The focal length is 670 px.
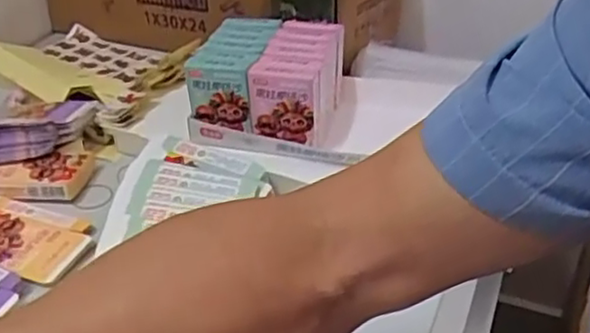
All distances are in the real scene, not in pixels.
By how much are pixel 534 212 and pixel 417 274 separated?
0.065 meters

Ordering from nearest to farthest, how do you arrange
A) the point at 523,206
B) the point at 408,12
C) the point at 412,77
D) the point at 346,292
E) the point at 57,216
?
the point at 523,206 < the point at 346,292 < the point at 57,216 < the point at 412,77 < the point at 408,12

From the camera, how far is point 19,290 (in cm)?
58.5

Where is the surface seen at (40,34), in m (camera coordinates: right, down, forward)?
(-0.478, -0.247, 1.265)

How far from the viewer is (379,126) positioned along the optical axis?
83.6 centimetres

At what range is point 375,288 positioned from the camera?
31.8cm

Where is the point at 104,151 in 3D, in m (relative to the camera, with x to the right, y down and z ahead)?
(-0.233, -0.018, 0.822)

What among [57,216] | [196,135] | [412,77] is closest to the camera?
[57,216]

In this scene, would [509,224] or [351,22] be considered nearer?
[509,224]

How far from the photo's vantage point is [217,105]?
2.393 feet

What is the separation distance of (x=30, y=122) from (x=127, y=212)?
20.3 cm

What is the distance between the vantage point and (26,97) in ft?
3.038

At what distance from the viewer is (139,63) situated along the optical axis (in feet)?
3.648

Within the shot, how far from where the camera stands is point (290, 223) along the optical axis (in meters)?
0.311

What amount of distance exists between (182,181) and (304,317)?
0.379m

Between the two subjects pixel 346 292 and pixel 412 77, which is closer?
pixel 346 292

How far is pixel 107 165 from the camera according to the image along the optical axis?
31.52 inches

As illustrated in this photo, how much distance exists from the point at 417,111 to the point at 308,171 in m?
0.234

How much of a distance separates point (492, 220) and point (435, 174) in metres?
0.030

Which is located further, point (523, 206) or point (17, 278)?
point (17, 278)

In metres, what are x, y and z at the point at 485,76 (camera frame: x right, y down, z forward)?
(0.080, -0.038, 0.285)

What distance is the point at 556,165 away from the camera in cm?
26.5

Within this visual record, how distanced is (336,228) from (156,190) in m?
0.384
